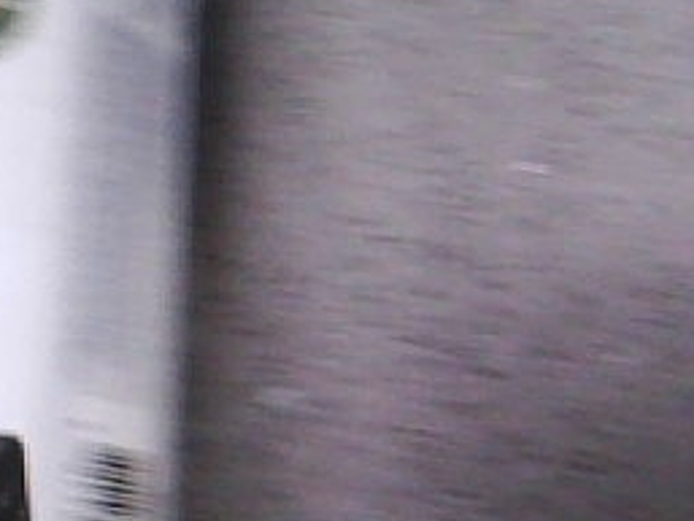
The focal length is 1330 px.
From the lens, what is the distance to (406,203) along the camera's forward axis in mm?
280

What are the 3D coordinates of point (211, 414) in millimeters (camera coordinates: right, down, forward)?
(-27, 30, 270)

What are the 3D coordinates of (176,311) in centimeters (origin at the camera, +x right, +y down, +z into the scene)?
(-3.5, 1.0, 27.8)

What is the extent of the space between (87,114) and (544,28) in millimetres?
113

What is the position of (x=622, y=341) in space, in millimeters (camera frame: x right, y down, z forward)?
(56, 16, 268)

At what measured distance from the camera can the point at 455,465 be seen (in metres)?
0.263

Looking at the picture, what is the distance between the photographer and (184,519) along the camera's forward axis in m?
0.265

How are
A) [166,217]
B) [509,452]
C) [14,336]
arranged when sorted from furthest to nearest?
[509,452], [166,217], [14,336]

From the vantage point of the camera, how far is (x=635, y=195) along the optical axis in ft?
0.908

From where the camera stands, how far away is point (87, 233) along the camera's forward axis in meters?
0.220

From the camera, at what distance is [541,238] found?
27.6 centimetres

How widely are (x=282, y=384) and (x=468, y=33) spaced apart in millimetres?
87

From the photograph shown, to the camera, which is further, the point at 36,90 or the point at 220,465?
the point at 220,465

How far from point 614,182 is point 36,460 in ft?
0.438

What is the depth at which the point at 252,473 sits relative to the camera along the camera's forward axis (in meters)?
0.266

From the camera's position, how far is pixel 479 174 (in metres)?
0.281

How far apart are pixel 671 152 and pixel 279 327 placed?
0.091m

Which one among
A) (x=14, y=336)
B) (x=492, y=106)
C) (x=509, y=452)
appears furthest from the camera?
(x=492, y=106)

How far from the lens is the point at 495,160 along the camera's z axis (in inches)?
11.09

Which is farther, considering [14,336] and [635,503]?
[635,503]

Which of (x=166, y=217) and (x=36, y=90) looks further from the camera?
(x=166, y=217)

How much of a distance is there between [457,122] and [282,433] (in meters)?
0.075

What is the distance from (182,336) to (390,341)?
0.043 m
